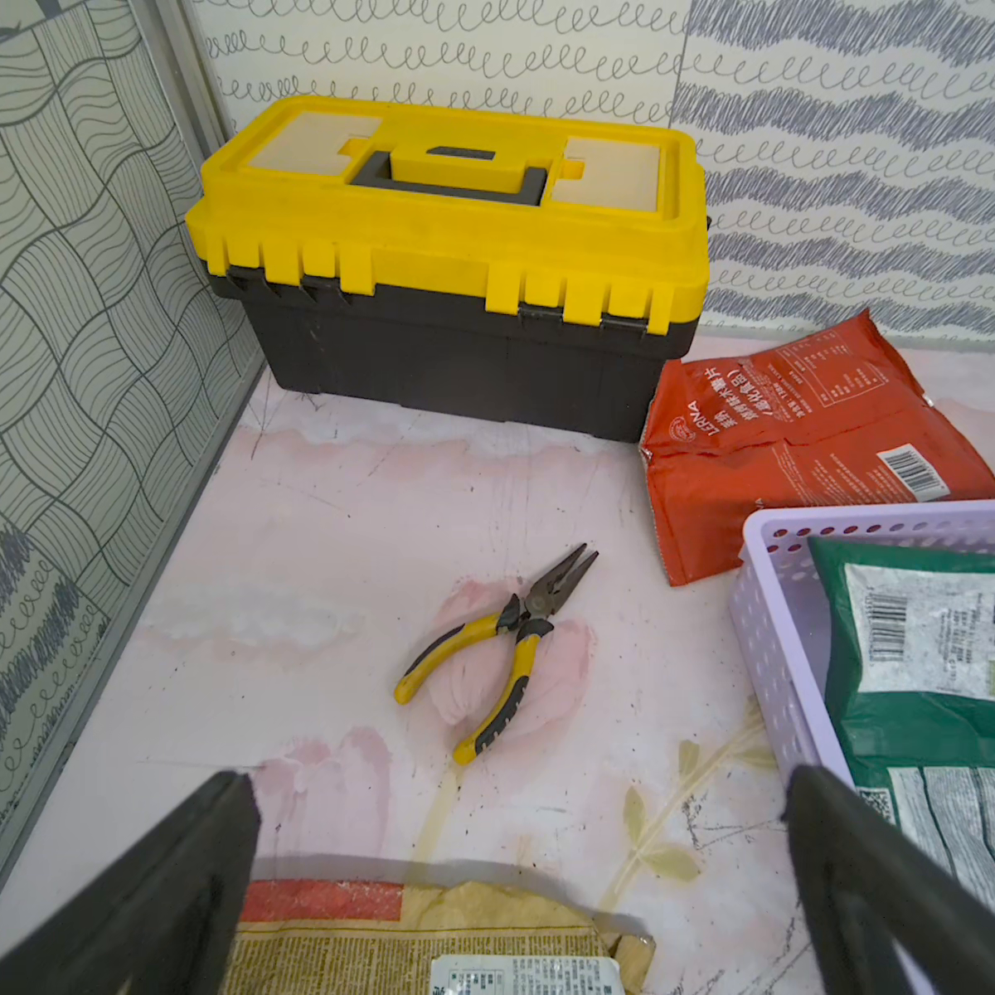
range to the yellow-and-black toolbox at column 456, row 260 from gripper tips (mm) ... 324
